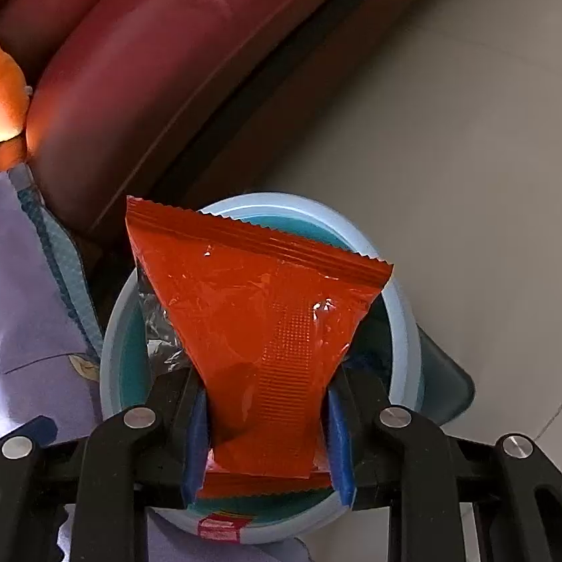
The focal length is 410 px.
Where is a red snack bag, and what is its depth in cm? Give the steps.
Pixel: (260, 322)
Opposite edges: (211, 421), (261, 227)
Apparent span = √((261 - 211)² + (421 - 227)²) = 200 px
Physical span ≈ 5.4 cm
Depth = focal length × physical span / apparent span = 410 × 5.4 / 200 = 11.1 cm
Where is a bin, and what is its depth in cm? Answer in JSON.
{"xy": [398, 335], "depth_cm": 20.1}
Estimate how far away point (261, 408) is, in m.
0.10
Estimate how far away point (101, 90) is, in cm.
55.3
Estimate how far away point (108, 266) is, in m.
0.62
